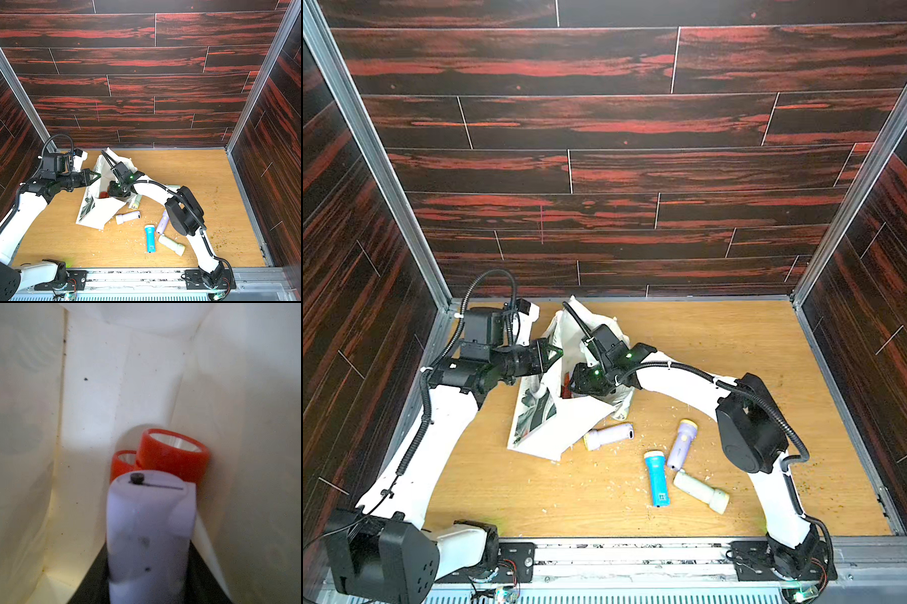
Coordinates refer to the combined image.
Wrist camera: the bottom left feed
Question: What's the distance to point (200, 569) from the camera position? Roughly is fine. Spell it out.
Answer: seven centimetres

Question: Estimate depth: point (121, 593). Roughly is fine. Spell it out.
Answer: seven centimetres

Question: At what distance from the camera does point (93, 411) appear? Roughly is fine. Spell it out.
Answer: fourteen centimetres

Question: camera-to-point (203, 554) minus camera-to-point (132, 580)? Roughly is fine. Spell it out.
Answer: nine centimetres

